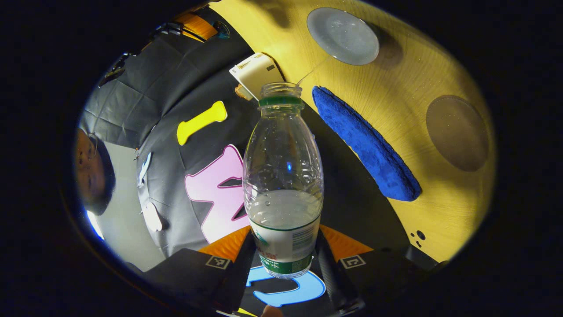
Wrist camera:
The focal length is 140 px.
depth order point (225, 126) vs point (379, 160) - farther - Point (225, 126)
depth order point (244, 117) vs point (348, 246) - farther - Point (244, 117)
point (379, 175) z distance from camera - 261mm
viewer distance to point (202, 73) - 392mm
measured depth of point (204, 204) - 416mm
